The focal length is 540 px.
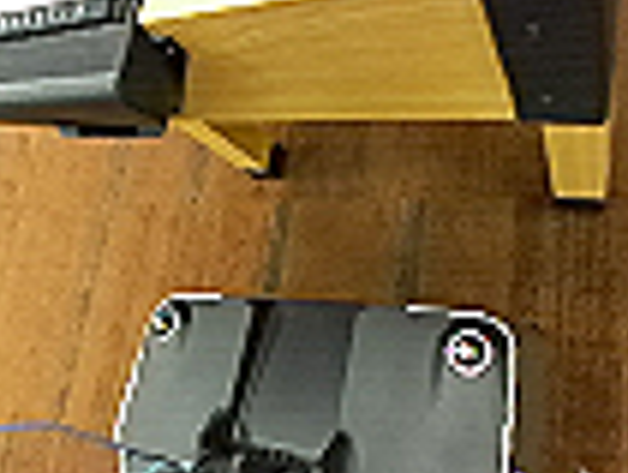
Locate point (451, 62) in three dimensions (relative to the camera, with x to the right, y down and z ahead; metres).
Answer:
(0.080, -0.101, 0.314)

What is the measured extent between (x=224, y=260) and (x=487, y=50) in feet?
3.53

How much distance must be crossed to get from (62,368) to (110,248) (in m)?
0.35

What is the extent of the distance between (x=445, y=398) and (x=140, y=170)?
1177mm

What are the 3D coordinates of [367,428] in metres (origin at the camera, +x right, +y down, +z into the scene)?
(0.072, 0.255, 0.709)

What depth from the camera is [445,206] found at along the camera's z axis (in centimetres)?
106.1

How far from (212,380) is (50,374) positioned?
851mm

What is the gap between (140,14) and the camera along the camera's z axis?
36.4cm

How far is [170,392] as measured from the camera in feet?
2.95

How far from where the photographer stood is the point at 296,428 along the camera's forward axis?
2.597 feet

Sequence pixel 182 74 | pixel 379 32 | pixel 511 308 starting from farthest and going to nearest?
1. pixel 511 308
2. pixel 182 74
3. pixel 379 32

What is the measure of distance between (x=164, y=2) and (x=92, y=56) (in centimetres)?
6.3

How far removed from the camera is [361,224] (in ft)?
3.76

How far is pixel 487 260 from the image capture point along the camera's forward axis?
3.236ft

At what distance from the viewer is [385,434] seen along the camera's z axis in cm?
69.4

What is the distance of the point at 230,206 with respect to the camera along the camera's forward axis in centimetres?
135.5

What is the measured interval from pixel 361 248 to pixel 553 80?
83.5cm

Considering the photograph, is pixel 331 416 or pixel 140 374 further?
pixel 140 374

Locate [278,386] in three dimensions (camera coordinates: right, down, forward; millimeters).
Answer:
(-55, 234, 840)

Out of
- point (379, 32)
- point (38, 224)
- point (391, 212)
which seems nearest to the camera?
point (379, 32)

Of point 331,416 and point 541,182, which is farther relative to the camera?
point 541,182

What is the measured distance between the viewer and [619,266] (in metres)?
0.87
